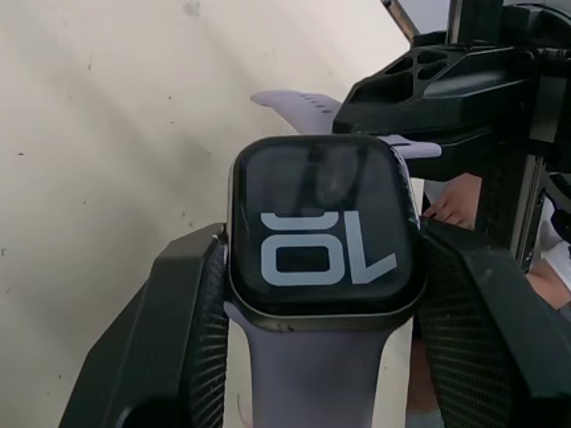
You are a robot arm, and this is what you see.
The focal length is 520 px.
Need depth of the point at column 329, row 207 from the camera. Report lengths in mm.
about 95 mm
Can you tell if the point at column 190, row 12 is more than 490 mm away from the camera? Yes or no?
no
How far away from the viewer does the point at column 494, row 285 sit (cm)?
about 7.1 cm
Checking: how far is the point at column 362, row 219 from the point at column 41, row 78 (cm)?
about 13.0 cm
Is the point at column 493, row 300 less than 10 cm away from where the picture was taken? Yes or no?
yes
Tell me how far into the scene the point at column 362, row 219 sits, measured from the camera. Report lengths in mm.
about 94 mm
